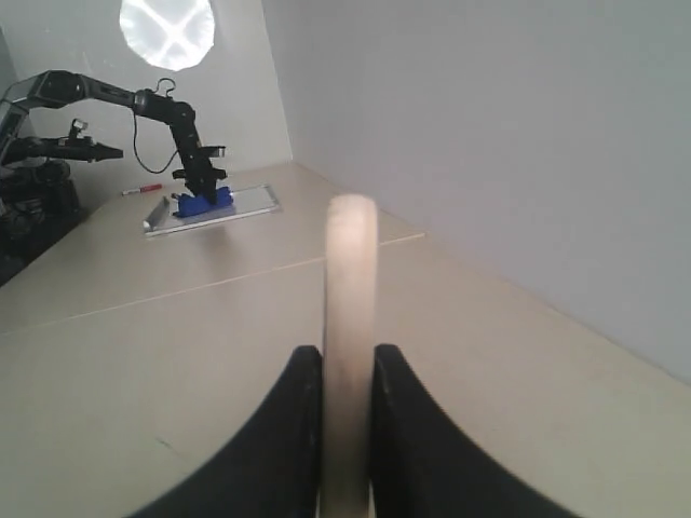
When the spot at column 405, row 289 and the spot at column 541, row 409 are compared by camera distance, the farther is the spot at column 405, row 289.
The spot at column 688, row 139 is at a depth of 328 mm.
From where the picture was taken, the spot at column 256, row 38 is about 1998 mm away.
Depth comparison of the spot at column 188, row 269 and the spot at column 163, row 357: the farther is the spot at column 188, row 269.
